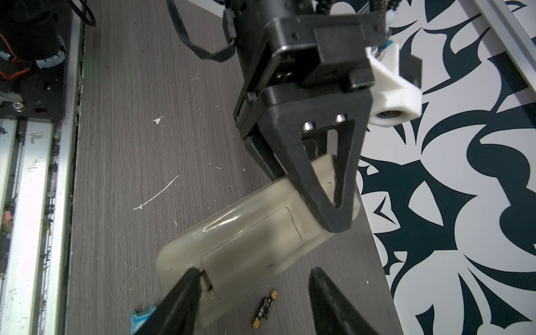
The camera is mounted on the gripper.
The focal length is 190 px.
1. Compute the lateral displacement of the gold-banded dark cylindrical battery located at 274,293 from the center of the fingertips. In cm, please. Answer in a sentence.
I need to move sideways to line up with the gold-banded dark cylindrical battery located at 274,293, and the move is 3.7 centimeters to the right.
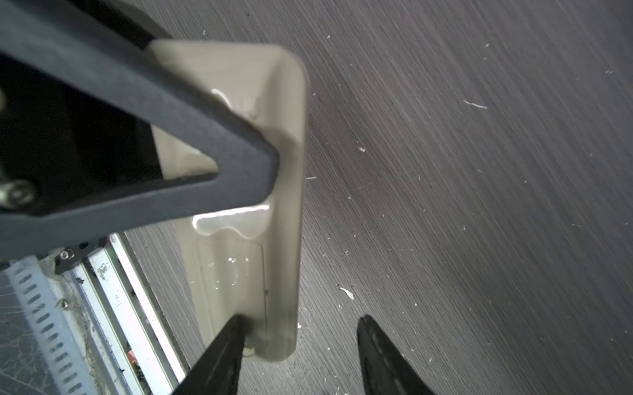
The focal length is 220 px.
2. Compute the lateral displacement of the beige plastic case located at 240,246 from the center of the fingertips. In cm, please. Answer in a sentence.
I need to move sideways to line up with the beige plastic case located at 240,246, and the move is 2.0 centimeters to the left.
